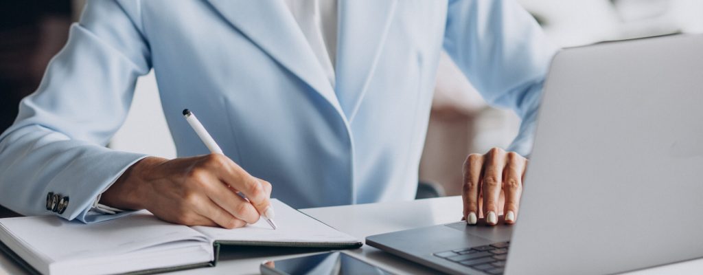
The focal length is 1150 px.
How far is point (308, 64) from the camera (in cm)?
121.0
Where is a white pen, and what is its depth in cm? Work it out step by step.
Position in the image: (220, 151)
Opposite edges: (184, 111), (275, 227)
Size in the image = √((275 − 184)² + (227 − 111)²) = 147 px
Real size ≈ 12.5 cm
Depth = focal length × real size / size in the image = 1150 × 12.5 / 147 = 97.8 cm
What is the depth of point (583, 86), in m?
0.77
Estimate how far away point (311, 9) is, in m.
1.28
